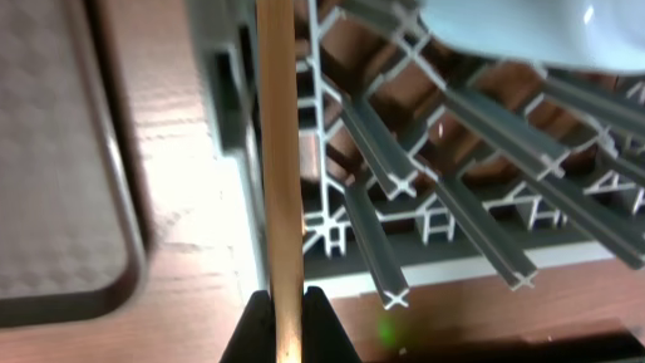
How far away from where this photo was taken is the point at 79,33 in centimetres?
17.8

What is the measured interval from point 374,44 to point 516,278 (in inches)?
4.93

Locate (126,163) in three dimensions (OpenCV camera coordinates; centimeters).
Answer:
(-10.9, -1.0, 21.7)

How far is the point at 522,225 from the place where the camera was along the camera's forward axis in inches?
10.34

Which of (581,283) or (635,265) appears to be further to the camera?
(581,283)

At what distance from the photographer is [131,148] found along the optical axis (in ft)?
0.699

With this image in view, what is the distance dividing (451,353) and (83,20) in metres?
0.342

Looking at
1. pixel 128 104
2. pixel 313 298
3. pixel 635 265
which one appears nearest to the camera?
pixel 313 298

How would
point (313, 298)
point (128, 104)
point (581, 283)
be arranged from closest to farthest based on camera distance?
1. point (313, 298)
2. point (128, 104)
3. point (581, 283)

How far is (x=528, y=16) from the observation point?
11.8 cm

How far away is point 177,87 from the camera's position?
0.201m

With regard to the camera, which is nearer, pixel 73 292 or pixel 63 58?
pixel 63 58

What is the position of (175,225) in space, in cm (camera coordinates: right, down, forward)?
(-8.9, 2.7, 24.1)

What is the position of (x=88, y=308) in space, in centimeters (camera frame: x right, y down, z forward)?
(-14.9, 8.1, 24.8)

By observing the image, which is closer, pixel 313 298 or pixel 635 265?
pixel 313 298

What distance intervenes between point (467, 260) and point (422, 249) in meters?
0.026

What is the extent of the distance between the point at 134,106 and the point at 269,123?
0.485 ft

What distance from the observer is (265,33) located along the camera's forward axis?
81 mm

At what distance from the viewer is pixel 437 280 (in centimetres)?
25.2

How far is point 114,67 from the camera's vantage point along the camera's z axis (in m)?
0.191

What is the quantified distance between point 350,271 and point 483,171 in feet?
0.325

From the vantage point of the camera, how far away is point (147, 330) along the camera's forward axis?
0.279 meters

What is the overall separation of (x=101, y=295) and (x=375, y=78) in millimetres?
214
